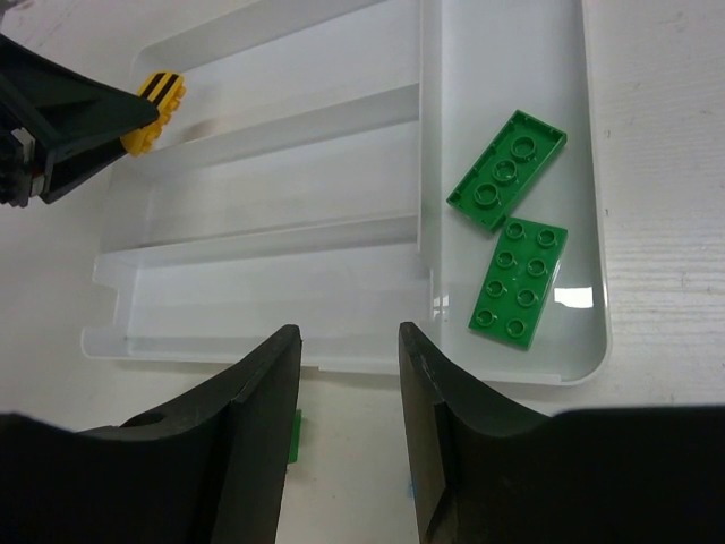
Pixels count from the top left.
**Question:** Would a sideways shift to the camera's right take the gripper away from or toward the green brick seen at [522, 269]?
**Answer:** toward

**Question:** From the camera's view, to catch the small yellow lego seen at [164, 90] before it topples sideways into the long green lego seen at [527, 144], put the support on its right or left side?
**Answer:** right

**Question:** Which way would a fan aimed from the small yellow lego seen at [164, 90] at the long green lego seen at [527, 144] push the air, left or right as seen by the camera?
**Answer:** right

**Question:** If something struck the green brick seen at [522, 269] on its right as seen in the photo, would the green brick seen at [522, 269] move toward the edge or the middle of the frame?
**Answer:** the middle

